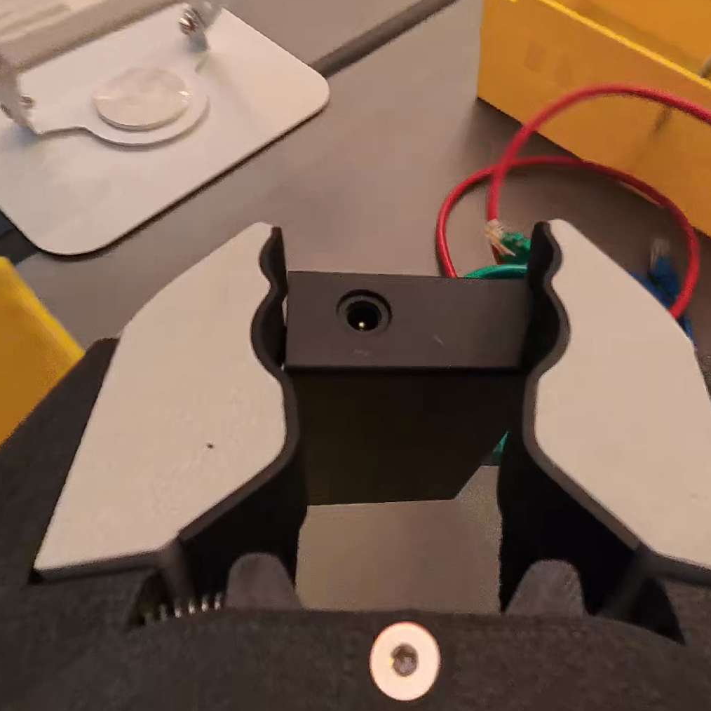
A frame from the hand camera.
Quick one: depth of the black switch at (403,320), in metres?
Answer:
The black switch at (403,320) has a depth from the camera of 0.114 m.
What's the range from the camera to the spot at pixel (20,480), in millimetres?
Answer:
From the lens, the spot at pixel (20,480) is about 76 mm away.
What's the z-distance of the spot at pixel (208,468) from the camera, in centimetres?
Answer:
The distance from the camera to the spot at pixel (208,468) is 7.6 cm.
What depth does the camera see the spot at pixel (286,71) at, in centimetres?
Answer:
Looking through the camera, the spot at pixel (286,71) is about 40.8 cm away.
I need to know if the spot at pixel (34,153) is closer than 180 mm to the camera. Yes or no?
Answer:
no
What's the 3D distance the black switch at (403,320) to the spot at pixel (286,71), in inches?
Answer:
The distance from the black switch at (403,320) to the spot at pixel (286,71) is 14.5 in.
